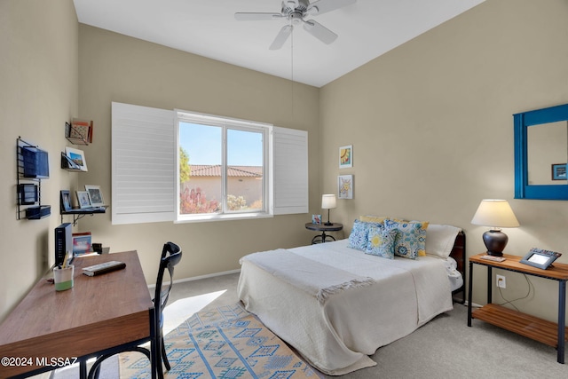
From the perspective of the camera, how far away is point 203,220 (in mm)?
3785

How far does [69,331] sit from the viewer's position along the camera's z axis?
101 centimetres

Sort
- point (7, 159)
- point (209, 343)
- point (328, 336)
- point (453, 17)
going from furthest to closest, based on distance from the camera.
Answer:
point (453, 17) > point (209, 343) > point (328, 336) > point (7, 159)

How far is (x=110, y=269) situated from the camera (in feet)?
5.61

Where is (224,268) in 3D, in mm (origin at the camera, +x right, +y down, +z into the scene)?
(-884, 1165, 3959)

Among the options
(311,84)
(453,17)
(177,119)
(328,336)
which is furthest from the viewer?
(311,84)

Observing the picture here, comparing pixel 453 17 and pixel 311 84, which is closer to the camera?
pixel 453 17

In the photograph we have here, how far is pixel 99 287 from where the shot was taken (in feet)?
4.72

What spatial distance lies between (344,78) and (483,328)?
3.77 m

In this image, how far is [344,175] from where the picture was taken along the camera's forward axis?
4.41m

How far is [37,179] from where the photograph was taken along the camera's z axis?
1.62 metres

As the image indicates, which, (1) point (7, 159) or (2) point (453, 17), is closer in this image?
(1) point (7, 159)

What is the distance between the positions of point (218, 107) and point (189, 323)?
9.30ft

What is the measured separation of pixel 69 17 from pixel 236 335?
3374mm

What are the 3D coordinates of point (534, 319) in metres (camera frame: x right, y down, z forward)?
(2.19, 1.13, 2.35)

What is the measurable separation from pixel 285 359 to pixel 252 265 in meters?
0.98

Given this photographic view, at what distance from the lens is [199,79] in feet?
12.4

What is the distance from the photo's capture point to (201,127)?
12.9 feet

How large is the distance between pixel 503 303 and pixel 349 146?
2728 mm

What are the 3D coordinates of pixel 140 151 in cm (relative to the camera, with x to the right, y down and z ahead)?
(-179, -48, 336)

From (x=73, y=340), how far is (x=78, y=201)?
2009 mm

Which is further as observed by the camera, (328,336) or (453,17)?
(453,17)

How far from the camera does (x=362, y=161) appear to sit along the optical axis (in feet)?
13.6
